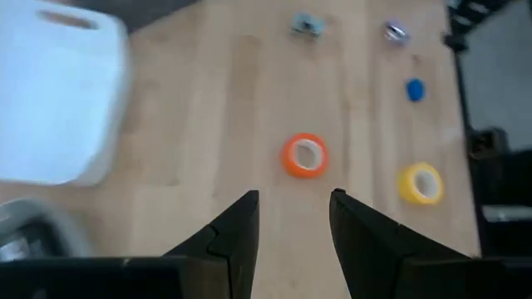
> In gripper-forward terms, how far away is the white bin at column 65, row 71 from the tips?
approx. 269 mm
> Is the white bin rightward of where the gripper currently is? Reply YES or NO.
NO
> Determine the vertical component, in the gripper camera image, of the white bin's offset from the gripper's pointing line.
up 35 mm
